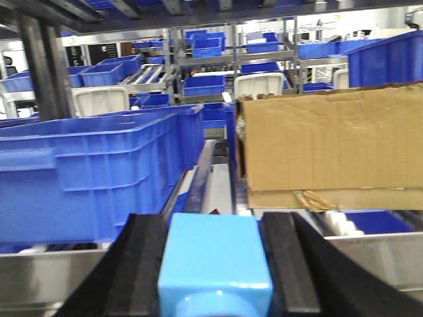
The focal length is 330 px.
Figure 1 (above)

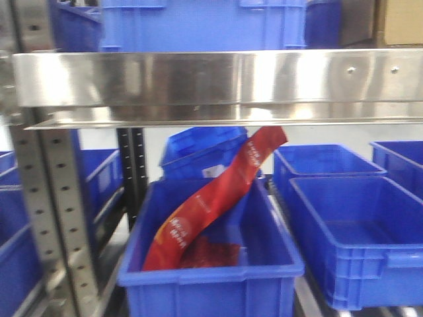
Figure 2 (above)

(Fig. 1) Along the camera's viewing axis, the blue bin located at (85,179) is 0.427 m out.
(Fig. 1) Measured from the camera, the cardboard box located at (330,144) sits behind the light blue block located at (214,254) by 0.419 m.
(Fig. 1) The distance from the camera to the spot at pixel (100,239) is 0.444 m.
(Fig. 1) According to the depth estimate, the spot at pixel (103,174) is 0.425 m from the camera.
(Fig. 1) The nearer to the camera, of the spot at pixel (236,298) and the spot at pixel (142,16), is the spot at pixel (236,298).
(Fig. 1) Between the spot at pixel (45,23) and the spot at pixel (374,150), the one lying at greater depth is the spot at pixel (45,23).
